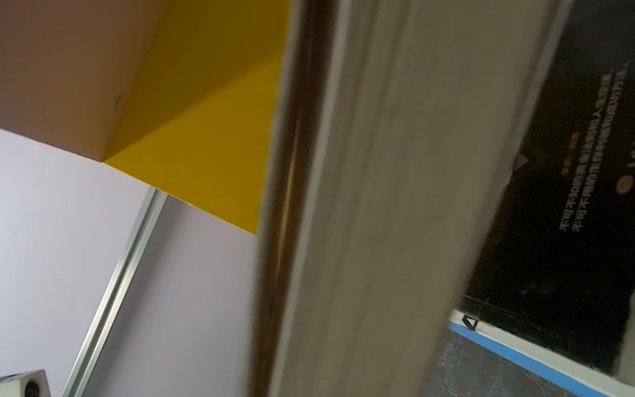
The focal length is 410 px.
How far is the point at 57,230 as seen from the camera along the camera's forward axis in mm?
603

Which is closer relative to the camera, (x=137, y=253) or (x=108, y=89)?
(x=108, y=89)

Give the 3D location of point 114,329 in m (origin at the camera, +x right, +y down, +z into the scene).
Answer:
(-0.335, 0.201, 0.632)

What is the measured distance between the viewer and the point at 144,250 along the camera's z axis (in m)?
0.609

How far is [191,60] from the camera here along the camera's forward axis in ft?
0.955

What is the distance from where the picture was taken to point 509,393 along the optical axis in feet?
1.278

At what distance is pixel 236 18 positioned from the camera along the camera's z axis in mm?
301

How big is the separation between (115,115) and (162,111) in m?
0.031

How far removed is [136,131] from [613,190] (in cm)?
26.5

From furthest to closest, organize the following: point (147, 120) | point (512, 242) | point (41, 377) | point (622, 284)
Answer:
point (41, 377), point (147, 120), point (512, 242), point (622, 284)

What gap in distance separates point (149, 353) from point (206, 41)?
541 millimetres

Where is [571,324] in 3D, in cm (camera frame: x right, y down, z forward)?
(9.0, 4.3, 15.1)

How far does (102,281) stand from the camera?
24.76 inches

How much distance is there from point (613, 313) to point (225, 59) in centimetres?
26.2

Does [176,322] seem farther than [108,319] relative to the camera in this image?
Yes

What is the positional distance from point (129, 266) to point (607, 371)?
0.617 metres

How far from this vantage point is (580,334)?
0.147 m

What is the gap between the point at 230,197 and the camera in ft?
0.982

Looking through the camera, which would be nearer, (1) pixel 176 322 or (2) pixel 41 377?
(2) pixel 41 377

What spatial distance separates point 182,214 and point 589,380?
0.578m

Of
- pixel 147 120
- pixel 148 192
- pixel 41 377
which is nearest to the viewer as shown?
pixel 147 120

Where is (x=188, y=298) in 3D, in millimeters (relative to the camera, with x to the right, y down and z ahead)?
(-216, 156, 657)

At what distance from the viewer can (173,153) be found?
287 mm
